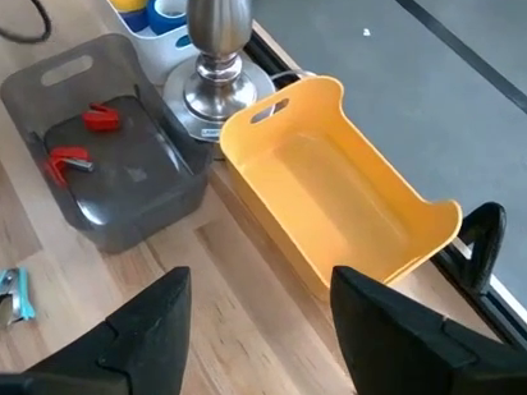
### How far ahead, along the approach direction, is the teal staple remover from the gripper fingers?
About 241 mm

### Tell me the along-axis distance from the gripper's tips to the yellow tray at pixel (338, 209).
About 312 mm

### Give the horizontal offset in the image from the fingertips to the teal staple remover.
Left 215 mm

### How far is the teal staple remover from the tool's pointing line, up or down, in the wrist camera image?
Down 141 mm

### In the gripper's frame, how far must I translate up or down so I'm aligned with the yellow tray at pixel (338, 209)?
Down 95 mm

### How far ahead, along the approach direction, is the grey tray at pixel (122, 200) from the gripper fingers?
About 317 mm

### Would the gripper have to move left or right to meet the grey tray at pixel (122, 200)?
Left

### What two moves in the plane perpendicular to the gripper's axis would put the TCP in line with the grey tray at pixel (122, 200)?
Left 124 mm; down 87 mm

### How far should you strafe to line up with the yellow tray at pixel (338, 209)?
Right 104 mm

